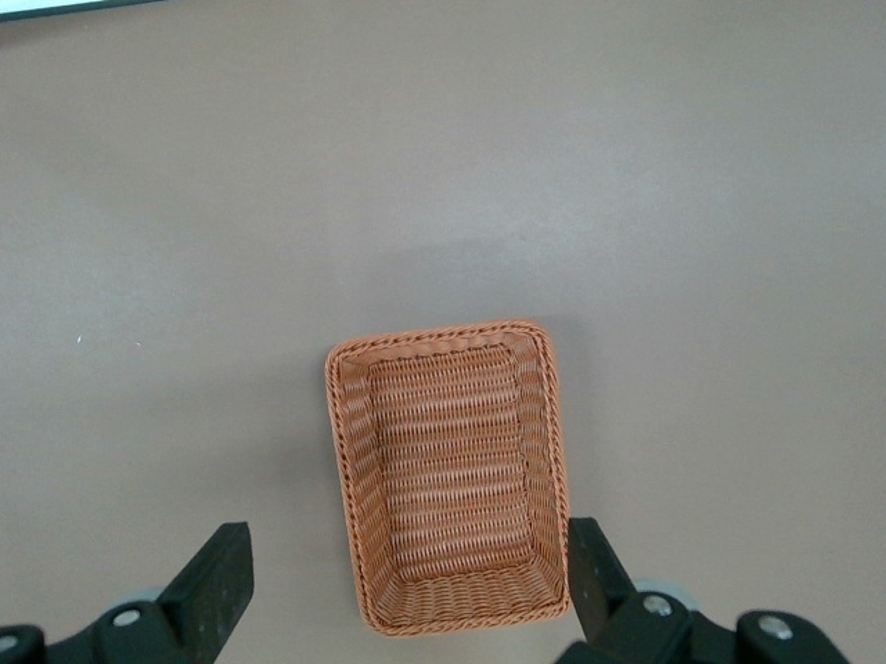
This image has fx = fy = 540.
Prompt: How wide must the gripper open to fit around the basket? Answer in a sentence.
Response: It's about 9.6 inches across.

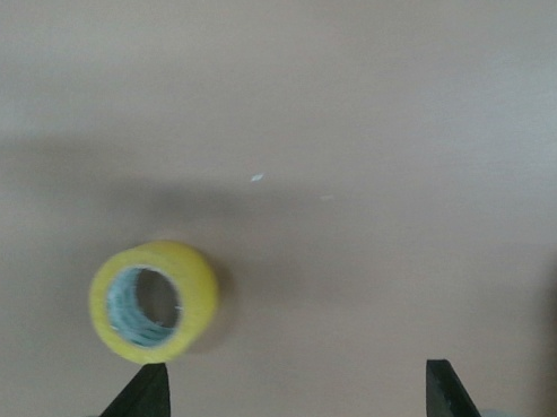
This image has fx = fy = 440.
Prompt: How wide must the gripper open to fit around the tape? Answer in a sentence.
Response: It's about 4.6 inches across.

